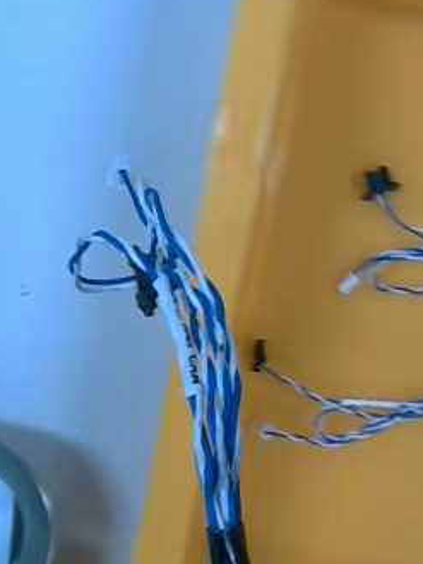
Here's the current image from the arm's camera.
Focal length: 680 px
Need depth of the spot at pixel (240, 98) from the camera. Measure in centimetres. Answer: 20.5 cm.
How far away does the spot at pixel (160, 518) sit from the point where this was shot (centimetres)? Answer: 21.4 cm.
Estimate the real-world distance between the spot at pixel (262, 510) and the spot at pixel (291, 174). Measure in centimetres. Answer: 13.8 cm.
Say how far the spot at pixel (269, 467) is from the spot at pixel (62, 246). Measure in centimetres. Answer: 12.4 cm.
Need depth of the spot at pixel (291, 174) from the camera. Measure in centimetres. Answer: 26.8 cm.
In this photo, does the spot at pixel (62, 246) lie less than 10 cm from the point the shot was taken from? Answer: Nope.
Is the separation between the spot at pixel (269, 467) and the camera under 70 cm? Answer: Yep.
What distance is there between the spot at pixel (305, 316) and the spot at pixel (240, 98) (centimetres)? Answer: 9.7 cm.
